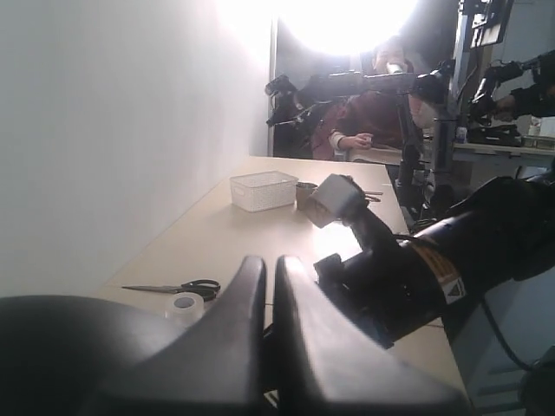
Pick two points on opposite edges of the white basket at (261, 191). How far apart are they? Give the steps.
Physical size ~ 18.9 cm
Edge pixels: (231, 196), (294, 186)
Size in the image = sqrt((294 - 231)**2 + (196 - 186)**2) = 64 px
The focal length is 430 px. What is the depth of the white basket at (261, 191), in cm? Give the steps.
Distance = focal length * physical size / size in the image = 430 * 18.9 / 64 = 127.0 cm
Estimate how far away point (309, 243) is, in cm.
99.1
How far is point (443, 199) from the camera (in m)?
1.047
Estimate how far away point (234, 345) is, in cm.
7.0
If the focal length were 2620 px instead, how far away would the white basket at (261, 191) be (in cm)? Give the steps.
Distance = focal length * physical size / size in the image = 2620 * 18.9 / 64 = 773.7 cm
